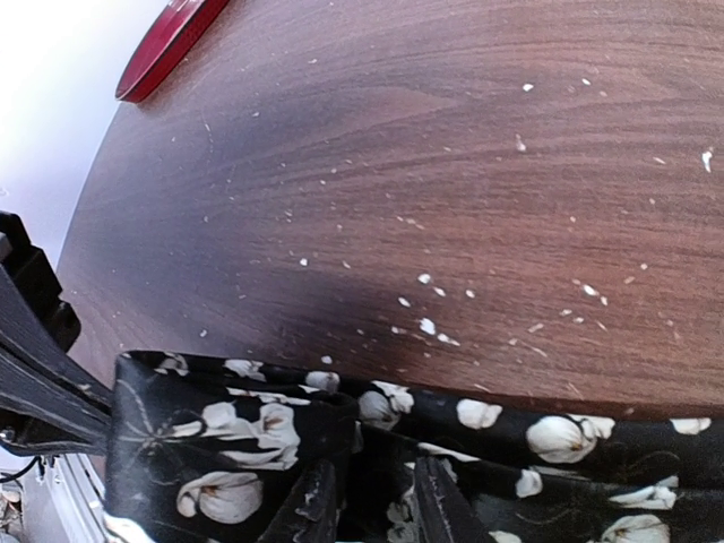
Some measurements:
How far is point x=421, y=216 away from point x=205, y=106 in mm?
231
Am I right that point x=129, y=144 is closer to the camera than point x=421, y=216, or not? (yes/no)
No.
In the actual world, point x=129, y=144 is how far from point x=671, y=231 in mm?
493
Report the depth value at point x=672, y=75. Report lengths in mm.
88
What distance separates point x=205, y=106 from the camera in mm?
269
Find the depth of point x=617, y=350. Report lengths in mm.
84
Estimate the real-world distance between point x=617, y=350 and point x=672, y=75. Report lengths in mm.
93
